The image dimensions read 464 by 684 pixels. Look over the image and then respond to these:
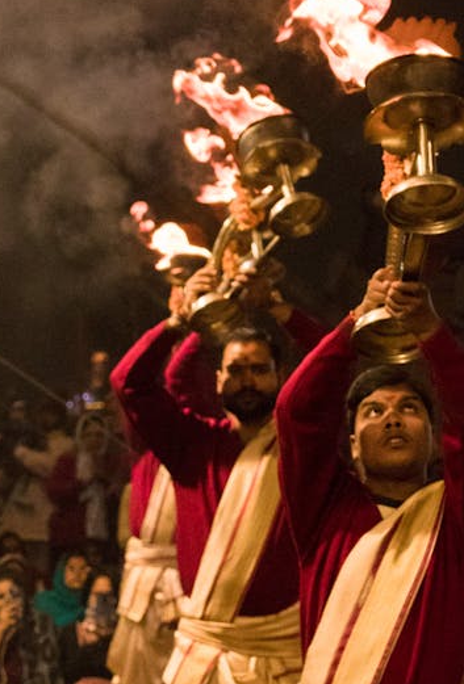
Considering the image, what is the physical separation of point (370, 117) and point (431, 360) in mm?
555

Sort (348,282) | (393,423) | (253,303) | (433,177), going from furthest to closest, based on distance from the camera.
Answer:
1. (348,282)
2. (253,303)
3. (393,423)
4. (433,177)

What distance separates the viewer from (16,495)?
37.0 feet

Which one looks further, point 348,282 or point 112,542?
point 112,542

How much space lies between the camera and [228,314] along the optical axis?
6132 millimetres

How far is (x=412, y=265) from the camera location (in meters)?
4.10

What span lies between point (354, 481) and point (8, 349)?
23.0ft

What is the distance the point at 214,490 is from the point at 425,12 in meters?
1.88

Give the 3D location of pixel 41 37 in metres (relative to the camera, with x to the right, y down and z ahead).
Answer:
(-1.06, -1.69, 10.97)

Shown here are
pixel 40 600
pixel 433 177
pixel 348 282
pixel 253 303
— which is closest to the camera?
pixel 433 177

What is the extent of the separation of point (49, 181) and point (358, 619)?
24.4 feet

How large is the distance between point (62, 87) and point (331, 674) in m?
7.13

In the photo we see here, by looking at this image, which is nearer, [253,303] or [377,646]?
[377,646]

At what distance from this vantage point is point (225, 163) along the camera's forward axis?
917cm

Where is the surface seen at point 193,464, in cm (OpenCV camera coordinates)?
(-13, 42, 685)

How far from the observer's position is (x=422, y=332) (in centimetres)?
414

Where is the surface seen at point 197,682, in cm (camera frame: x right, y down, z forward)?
(-10, 103, 596)

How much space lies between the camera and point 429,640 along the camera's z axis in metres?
4.30

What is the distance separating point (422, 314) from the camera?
163 inches

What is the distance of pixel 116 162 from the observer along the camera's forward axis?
11.2 metres

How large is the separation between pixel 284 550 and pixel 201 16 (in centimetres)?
457

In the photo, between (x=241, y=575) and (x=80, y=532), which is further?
(x=80, y=532)

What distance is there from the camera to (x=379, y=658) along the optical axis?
4.30m
